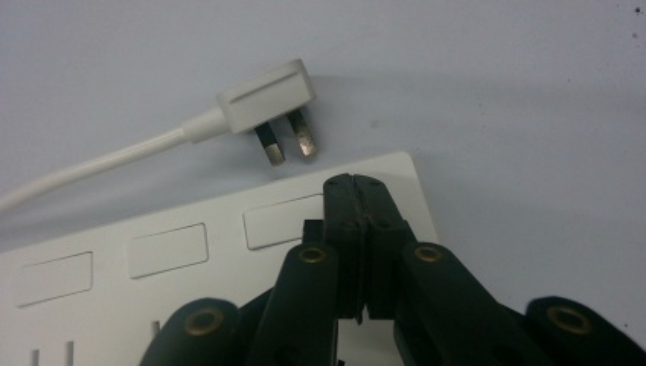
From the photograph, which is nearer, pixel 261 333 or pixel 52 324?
pixel 261 333

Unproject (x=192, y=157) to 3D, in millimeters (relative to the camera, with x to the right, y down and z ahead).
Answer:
(-61, -12, 155)

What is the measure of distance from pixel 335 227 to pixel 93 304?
9.8cm

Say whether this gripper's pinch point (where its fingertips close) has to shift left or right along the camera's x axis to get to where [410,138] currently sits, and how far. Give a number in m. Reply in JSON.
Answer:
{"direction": "right", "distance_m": 0.029}

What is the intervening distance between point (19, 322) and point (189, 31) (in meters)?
0.149

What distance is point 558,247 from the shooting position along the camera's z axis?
0.125 meters

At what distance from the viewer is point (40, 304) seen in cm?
11.9

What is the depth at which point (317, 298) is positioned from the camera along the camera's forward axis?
0.059 meters

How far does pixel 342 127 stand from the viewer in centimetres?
15.0

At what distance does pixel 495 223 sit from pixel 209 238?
109 mm

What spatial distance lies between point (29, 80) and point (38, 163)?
0.176 feet

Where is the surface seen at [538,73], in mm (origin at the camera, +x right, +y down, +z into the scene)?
(95, -48, 144)

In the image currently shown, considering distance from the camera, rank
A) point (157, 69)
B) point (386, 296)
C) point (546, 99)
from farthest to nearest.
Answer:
point (157, 69), point (546, 99), point (386, 296)

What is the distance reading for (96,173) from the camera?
130 millimetres

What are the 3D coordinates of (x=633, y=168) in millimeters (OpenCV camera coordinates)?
(122, -5, 129)

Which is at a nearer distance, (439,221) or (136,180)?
(439,221)

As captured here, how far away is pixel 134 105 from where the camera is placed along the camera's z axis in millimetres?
168

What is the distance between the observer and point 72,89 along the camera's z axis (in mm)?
177

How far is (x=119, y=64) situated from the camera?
17.7cm

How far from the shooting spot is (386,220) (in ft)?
0.253

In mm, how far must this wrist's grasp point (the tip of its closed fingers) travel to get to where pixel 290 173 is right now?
43

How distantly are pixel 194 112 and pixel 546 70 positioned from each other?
16.3 centimetres

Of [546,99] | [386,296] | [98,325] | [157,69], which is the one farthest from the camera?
[157,69]

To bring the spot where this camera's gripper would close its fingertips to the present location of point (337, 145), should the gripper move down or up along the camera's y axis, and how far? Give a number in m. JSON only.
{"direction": "up", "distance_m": 0.023}

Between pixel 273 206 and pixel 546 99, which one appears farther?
pixel 546 99

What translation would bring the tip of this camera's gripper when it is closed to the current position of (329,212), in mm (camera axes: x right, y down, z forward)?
(-7, 1, -31)

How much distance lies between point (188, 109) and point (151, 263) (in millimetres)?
80
